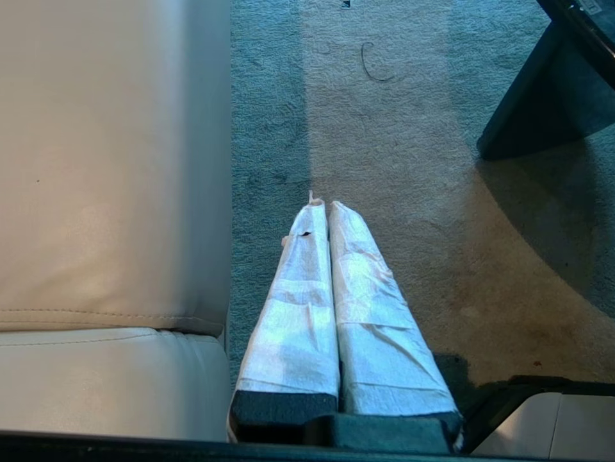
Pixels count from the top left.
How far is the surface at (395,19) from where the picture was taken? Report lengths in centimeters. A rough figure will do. 82cm
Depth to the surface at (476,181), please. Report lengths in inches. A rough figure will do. 29in
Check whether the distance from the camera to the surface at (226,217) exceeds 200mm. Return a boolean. true
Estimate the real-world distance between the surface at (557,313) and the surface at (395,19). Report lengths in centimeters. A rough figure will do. 60cm
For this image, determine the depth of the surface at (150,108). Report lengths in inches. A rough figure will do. 11in
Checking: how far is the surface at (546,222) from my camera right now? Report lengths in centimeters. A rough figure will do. 71cm
